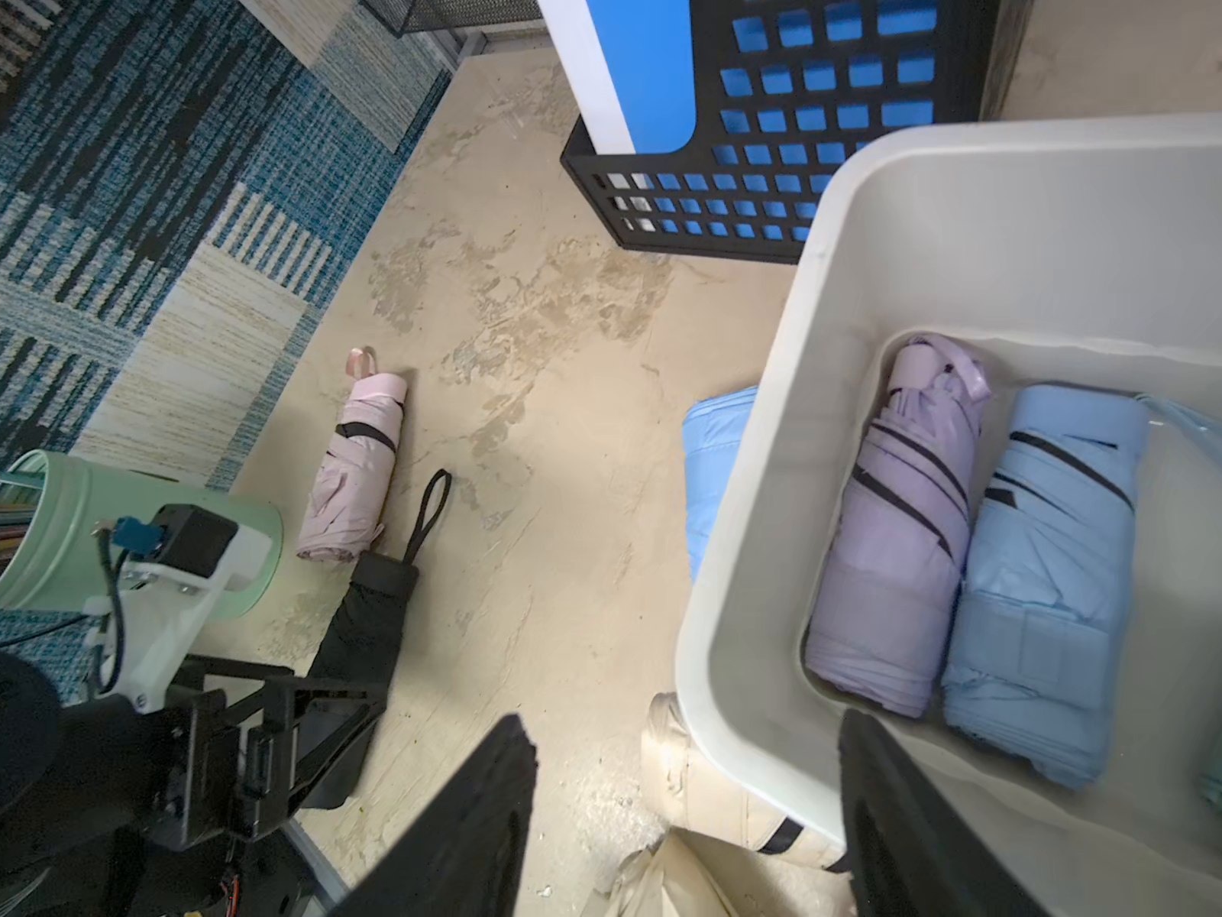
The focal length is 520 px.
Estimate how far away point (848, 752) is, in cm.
9.2
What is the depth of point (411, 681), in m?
0.382
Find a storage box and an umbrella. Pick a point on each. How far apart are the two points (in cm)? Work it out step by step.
Storage box: pixel (1194, 259), depth ≈ 18.8 cm
Umbrella: pixel (893, 565), depth ≈ 22.7 cm
Gap in the image plane ≈ 14.7 cm
Depth gap = 22.7 - 18.8 = 3.9 cm
Distance = √(gap in the image plane² + depth gap²) = √(14.7² + 3.9²) = 15.2 cm
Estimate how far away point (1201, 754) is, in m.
0.209
